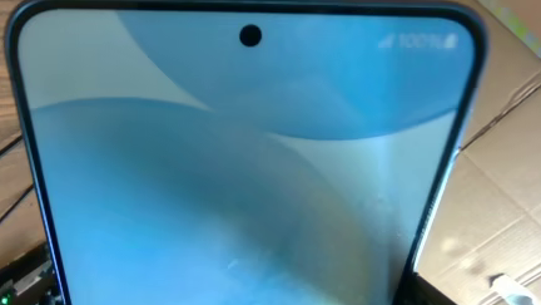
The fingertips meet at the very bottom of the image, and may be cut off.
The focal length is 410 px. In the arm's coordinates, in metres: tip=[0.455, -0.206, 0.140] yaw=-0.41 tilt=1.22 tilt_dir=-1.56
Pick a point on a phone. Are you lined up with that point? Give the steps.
Phone: at (244, 117)
Going straight down, the gripper lands at: (215, 298)
Offset right in the picture ≈ 0.031 m
Offset up in the picture ≈ 0.032 m
Picture right, in the arm's axes = (cos(yaw), sin(yaw)) = (cos(-0.41), sin(-0.41)) = (0.917, -0.399)
Picture up, in the arm's axes = (-sin(yaw), cos(yaw)) = (0.399, 0.917)
Move = offset right · picture right + offset up · picture up = 0.031 · (0.917, -0.399) + 0.032 · (0.399, 0.917) = (0.041, 0.017) m
Goal = tip + move = (0.455, -0.206) + (0.041, 0.017) = (0.496, -0.189) m
Length of the move = √(0.041² + 0.017²) = 0.044 m
Lined up (within 0.02 m)? 0.044 ≥ 0.02, so no
